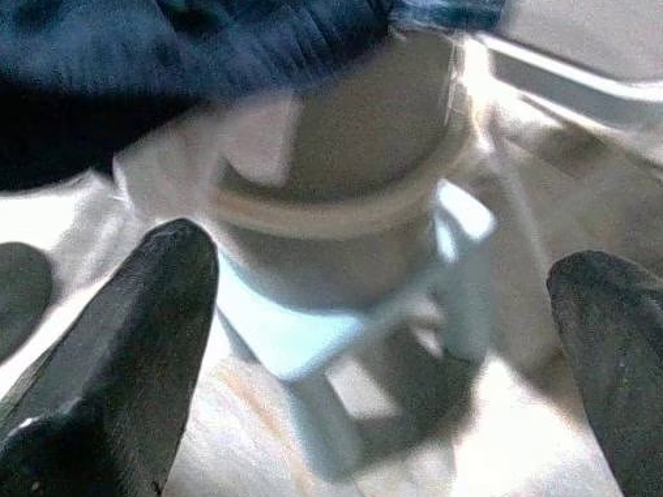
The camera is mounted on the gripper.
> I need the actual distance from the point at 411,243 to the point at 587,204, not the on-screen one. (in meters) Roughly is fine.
about 0.58 m
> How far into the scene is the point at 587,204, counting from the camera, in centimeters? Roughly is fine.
about 91 cm
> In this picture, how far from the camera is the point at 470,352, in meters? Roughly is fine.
about 0.79 m
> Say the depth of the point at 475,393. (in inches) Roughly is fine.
about 30 in
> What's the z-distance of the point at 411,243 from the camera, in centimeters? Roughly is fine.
about 48 cm
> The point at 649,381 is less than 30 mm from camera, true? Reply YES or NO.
NO
